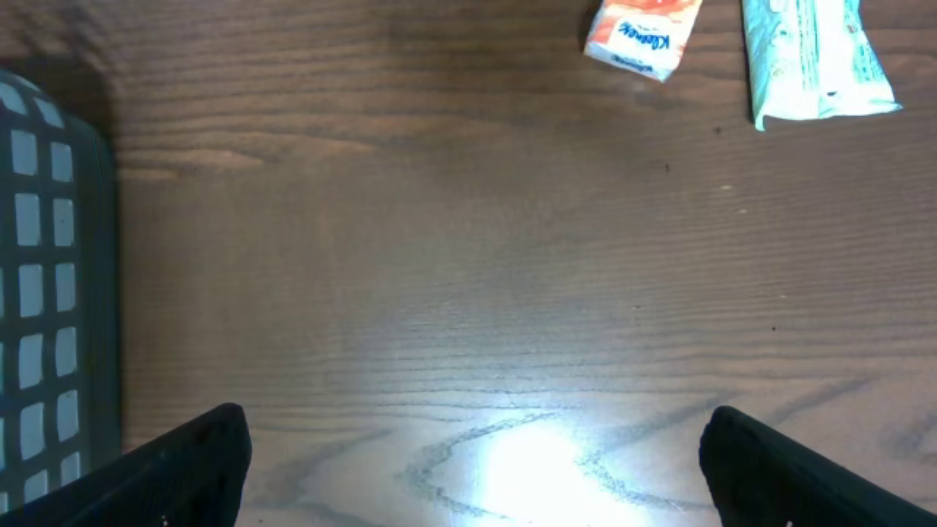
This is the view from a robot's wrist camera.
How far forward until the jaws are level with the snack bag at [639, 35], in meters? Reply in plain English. The fingertips would draw level with the snack bag at [639, 35] after a forward move of 0.226 m.
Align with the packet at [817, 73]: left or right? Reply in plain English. In the photo, the packet at [817, 73] is found to the right of the gripper.
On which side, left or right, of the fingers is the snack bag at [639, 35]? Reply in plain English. Relative to the gripper, the snack bag at [639, 35] is on the right.
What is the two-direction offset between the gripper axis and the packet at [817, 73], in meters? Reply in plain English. The alignment correction needed for the packet at [817, 73] in the end effector's frame is 0.198 m right and 0.052 m up.
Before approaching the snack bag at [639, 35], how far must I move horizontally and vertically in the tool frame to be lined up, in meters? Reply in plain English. The alignment correction needed for the snack bag at [639, 35] in the tool frame is 0.094 m right and 0.071 m up.
